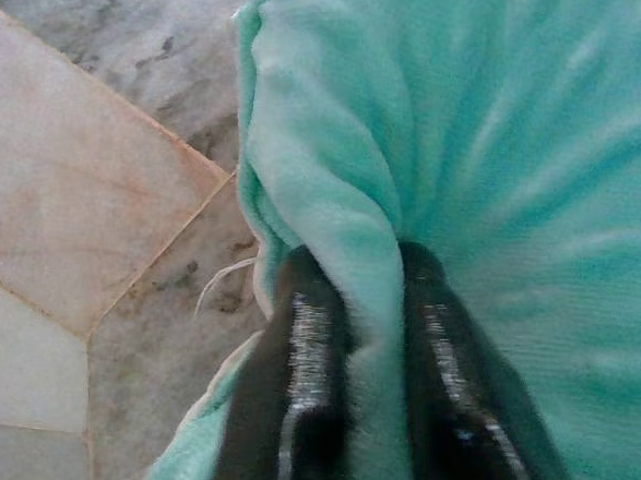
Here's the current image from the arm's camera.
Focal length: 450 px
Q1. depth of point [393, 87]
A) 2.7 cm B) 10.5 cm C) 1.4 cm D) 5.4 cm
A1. B)

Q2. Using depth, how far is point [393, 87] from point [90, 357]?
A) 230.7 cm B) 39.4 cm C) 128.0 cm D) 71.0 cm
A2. B)

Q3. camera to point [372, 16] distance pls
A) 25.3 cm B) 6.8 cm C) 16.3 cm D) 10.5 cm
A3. D)

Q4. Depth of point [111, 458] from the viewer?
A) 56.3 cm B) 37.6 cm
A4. B)

